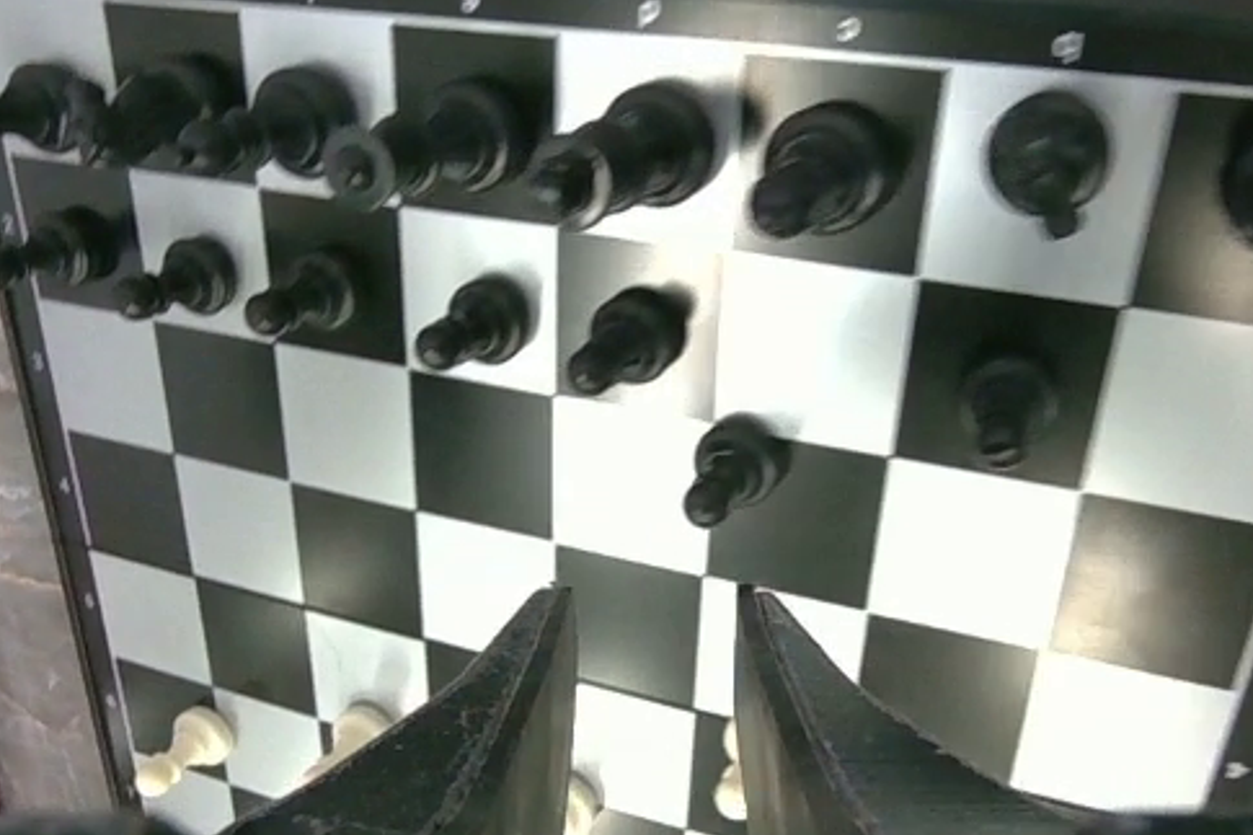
Wedging a spacer between the black pawn at pixel <737, 453> and the white pawn at pixel <202, 738>, should it be placed just left or right of the black pawn at pixel <737, 453> in the image? left
Which side of the black pawn at pixel <737, 453> would I tap, left or right as seen in the image, to move it closer to the white pawn at pixel <202, 738>? right
